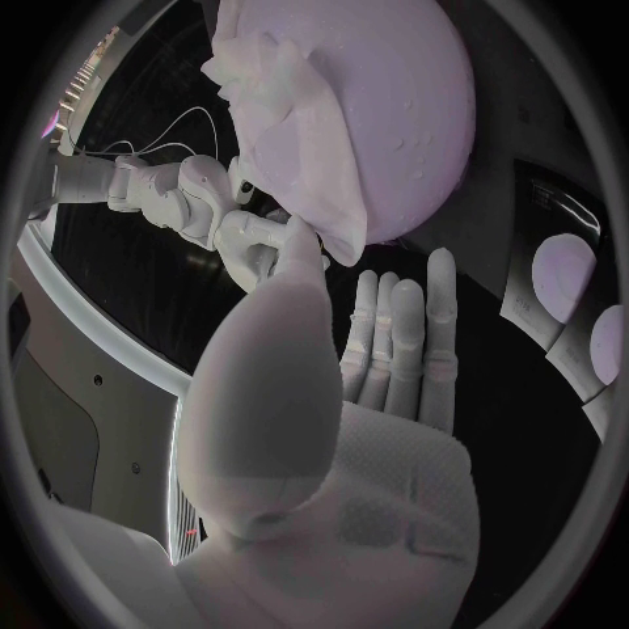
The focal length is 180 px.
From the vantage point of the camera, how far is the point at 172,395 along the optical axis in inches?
40.91

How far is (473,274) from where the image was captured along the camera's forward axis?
190 mm

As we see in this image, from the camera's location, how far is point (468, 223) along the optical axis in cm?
15.3
